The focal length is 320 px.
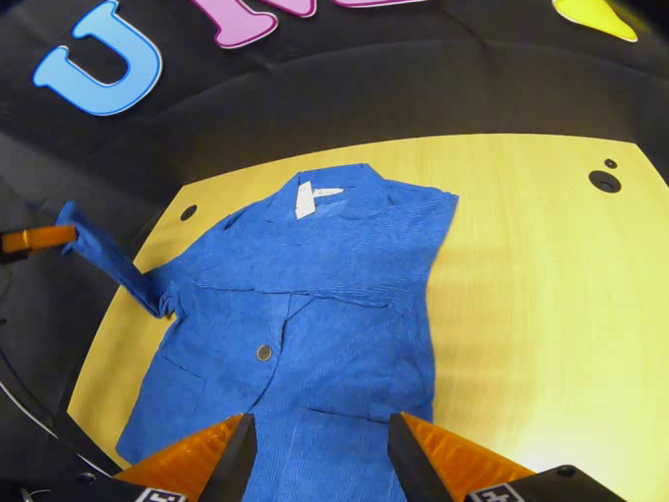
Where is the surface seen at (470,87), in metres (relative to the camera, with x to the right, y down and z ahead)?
(0.217, -0.302, 0.403)

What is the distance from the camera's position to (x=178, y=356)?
40.7 cm

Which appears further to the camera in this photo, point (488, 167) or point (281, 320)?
point (488, 167)

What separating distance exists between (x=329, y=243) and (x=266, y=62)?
0.356m

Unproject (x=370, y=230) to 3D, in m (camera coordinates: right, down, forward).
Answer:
(0.049, -0.032, 0.417)

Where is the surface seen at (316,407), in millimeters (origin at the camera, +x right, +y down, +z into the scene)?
(-16, 181, 285)

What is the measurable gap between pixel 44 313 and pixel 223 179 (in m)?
0.817

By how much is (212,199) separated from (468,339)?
650mm

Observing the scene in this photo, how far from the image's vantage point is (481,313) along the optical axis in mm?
297

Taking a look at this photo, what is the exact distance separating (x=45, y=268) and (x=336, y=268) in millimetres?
1014

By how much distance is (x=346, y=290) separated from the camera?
1.190ft

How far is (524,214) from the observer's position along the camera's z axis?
1.171ft

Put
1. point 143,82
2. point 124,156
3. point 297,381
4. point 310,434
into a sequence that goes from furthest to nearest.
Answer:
1. point 124,156
2. point 143,82
3. point 297,381
4. point 310,434

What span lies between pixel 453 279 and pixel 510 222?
0.123m

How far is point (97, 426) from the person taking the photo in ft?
1.248

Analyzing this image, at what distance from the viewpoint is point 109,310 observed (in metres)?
0.607

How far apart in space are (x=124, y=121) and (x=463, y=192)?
2.332 ft

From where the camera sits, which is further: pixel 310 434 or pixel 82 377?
pixel 82 377

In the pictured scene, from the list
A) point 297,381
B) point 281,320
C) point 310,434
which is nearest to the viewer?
point 310,434

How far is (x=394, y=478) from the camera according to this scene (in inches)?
8.17

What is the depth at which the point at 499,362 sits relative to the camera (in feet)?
0.838

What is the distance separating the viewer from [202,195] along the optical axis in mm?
754

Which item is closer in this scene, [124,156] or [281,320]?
[281,320]
